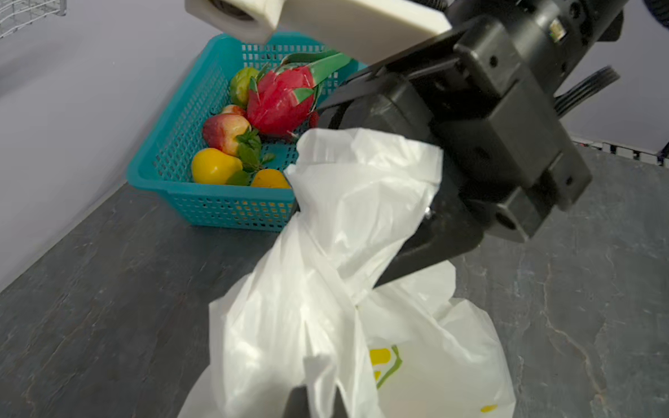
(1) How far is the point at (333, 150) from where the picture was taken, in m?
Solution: 0.129
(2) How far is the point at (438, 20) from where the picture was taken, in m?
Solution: 0.130
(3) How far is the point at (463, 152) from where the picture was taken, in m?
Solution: 0.135
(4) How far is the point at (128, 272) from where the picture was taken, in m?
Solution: 0.456
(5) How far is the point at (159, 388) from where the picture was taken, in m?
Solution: 0.371
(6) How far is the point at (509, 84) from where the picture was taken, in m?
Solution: 0.113
